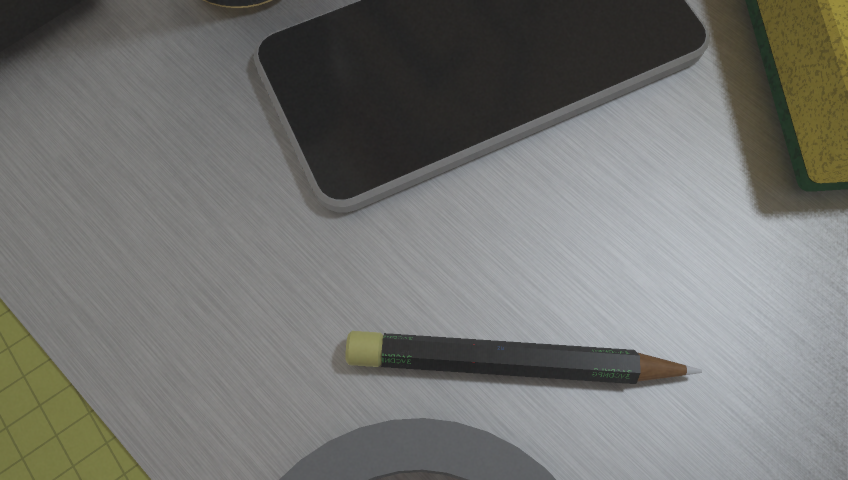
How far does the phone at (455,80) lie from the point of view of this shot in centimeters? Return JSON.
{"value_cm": 24.6}
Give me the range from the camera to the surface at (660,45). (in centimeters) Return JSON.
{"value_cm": 25.2}
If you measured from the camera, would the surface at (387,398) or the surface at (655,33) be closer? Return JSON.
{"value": "surface at (387,398)"}
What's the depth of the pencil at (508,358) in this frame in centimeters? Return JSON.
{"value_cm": 21.0}
